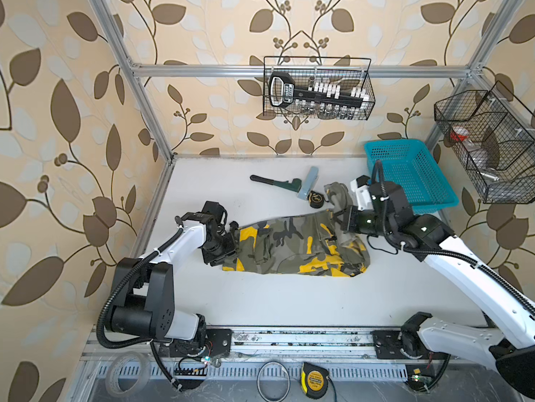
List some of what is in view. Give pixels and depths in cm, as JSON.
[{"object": "clear plastic bag", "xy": [478, 158], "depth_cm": 81.5}, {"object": "black socket set holder", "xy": [283, 92], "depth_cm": 86.6}, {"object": "red capped item", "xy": [460, 133], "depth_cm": 82.2}, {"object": "clear tape roll", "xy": [127, 374], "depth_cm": 71.4}, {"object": "yellow black tape measure", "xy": [313, 380], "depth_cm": 67.7}]
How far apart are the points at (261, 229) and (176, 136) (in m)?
0.597
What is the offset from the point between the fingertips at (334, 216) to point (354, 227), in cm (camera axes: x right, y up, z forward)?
2.9, -1.5, -9.8
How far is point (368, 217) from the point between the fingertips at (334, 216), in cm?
13.8
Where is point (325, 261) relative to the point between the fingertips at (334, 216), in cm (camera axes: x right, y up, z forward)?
-0.3, -16.3, 12.8
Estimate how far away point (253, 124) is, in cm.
112.6
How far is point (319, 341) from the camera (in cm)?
76.8
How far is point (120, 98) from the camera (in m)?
0.921
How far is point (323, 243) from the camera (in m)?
0.944
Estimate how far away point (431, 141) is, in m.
1.171
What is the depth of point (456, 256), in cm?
45.7
